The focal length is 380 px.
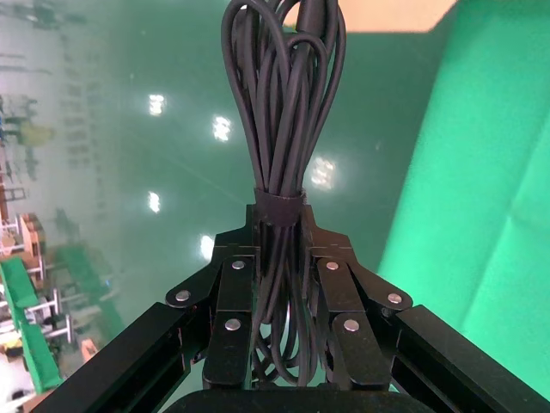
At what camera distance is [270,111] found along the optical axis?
13.7 centimetres

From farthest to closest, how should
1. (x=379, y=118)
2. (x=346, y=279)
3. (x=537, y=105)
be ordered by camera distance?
1. (x=379, y=118)
2. (x=537, y=105)
3. (x=346, y=279)

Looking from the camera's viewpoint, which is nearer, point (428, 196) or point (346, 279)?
point (346, 279)

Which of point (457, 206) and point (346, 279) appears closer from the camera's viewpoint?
point (346, 279)

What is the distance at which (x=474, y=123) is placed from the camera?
0.37 metres

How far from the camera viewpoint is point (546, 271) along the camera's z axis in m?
0.34

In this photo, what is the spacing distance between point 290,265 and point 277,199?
1.18 inches

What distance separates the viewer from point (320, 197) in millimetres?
533

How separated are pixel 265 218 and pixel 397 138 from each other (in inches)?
13.06

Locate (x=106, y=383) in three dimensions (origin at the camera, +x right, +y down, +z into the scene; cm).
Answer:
(-3.6, 3.8, 7.8)

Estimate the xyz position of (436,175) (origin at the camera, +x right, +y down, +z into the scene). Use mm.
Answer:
(172, -33, 405)

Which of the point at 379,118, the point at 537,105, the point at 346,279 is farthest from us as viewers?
the point at 379,118

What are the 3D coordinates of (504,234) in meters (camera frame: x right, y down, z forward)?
(0.219, 0.027, 0.363)

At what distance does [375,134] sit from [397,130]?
0.03 meters

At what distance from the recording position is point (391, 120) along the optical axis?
437 mm

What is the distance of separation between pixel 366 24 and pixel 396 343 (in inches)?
16.73

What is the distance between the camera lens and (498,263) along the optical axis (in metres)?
0.37

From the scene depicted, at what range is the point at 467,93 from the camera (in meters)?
0.37

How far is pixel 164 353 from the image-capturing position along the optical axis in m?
0.10

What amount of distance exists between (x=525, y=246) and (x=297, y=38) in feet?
1.09

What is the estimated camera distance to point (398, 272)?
455mm

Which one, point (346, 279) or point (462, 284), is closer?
point (346, 279)

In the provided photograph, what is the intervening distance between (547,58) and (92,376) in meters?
0.40
